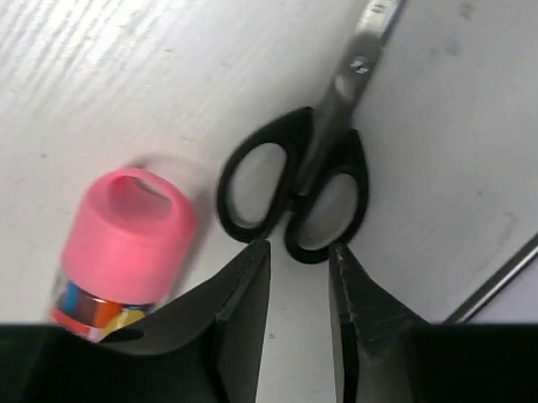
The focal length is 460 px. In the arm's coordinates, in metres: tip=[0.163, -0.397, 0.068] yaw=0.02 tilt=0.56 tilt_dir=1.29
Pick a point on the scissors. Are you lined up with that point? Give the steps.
Scissors: pixel (319, 142)
Spot straight below the gripper: (282, 199)
Offset right in the image ≈ 0.015 m
Offset up in the image ≈ 0.024 m
Image right, in the arm's axes = (cos(yaw), sin(yaw)) = (cos(0.02), sin(0.02)) = (1.000, 0.020)
Image up, in the arm's axes = (-sin(yaw), cos(yaw)) = (-0.020, 1.000)
Move = offset right × image right + offset up × image up = 0.015 × (1.000, 0.020) + 0.024 × (-0.020, 1.000) = (0.015, 0.024) m
Target = tip + move = (0.163, -0.397) + (0.015, 0.024) = (0.178, -0.373) m
Distance to move = √(0.015² + 0.024²) = 0.028 m
Lined up (within 0.02 m)? 0.028 ≥ 0.02, so no
